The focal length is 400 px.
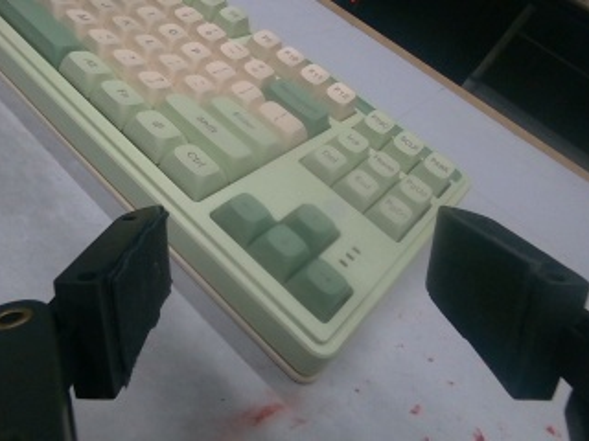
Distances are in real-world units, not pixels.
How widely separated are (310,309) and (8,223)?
0.11m

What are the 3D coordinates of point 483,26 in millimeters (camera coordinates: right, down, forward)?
(670, -693, 1465)

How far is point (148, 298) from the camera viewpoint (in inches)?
3.27

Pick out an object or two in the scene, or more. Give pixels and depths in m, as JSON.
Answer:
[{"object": "arrow keys", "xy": [284, 243], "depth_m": 0.143}]

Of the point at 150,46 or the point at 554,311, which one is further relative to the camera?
the point at 150,46

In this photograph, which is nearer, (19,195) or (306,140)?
(19,195)

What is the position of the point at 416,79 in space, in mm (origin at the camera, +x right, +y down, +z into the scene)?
(117, -136, 393)

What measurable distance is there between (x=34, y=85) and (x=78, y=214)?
0.07m

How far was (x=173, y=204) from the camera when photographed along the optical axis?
0.15 m

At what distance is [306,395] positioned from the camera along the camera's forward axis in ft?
0.46

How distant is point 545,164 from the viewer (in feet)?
1.24

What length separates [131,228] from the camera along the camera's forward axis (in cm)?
8.5

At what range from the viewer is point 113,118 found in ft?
0.53

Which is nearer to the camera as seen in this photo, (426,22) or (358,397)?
(358,397)

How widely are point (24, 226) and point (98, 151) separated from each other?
40mm

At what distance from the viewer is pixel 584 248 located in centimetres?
29.7

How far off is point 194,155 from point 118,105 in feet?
0.13

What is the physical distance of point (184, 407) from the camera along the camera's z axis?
122 millimetres
